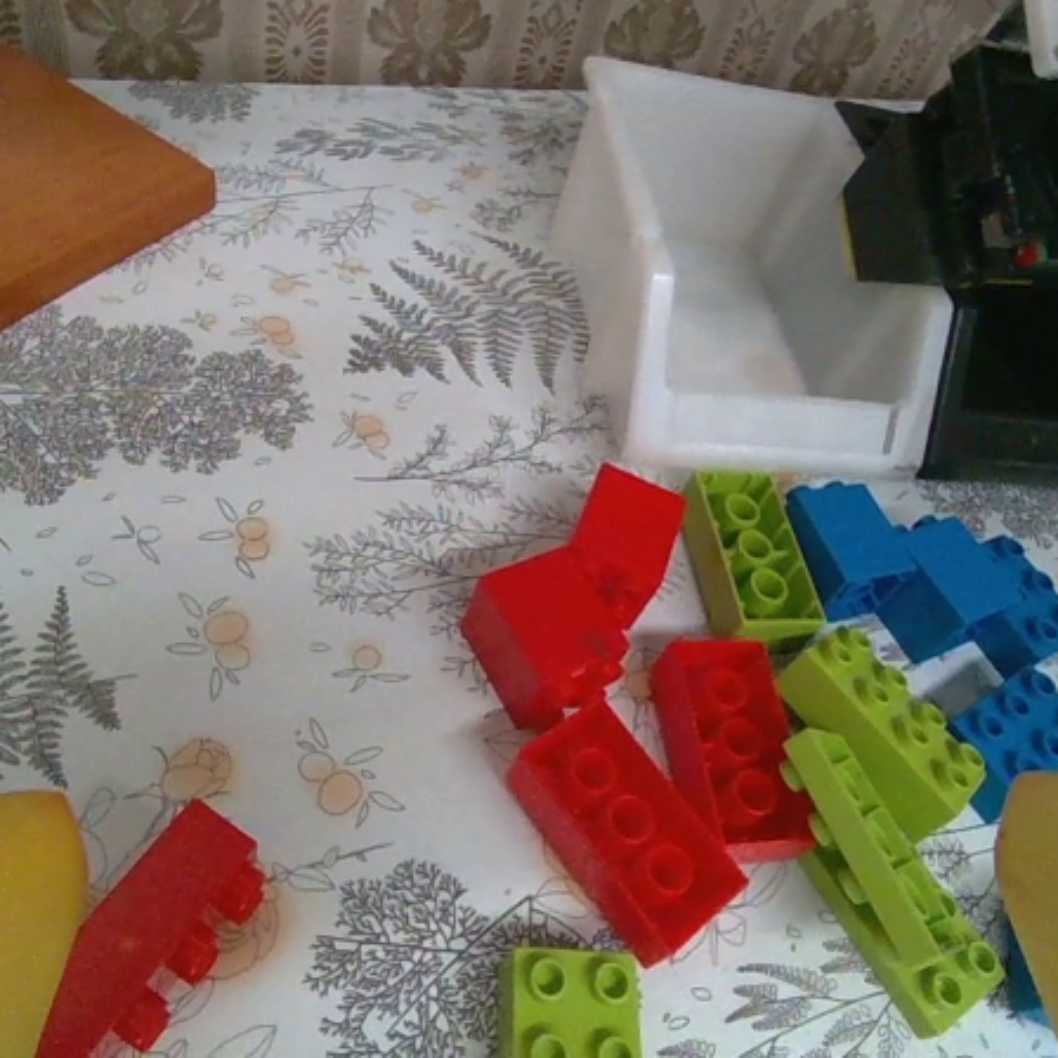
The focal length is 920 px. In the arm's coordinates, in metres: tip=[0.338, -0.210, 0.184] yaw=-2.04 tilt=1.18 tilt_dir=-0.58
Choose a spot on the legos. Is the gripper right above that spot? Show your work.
Legos: pixel (636, 823)
Going straight down, the gripper lands: below the picture
Gap right in the picture ≈ 0.065 m
Gap up in the picture ≈ 0.061 m
Picture right, in the arm's axes = (cos(yaw), sin(yaw)) = (cos(-2.04), sin(-2.04)) = (-0.452, -0.892)
Picture up, in the arm's axes = (-sin(yaw), cos(yaw)) = (0.892, -0.452)
Move = gap right × picture right + gap up × picture up = 0.065 × (-0.452, -0.892) + 0.061 × (0.892, -0.452) = (0.025, -0.086) m
Target = tip + move = (0.338, -0.210) + (0.025, -0.086) = (0.363, -0.296) m
Distance to move = √(0.025² + (-0.086)²) = 0.090 m
Lined up (within 0.02 m)? 0.090 ≥ 0.02, so no
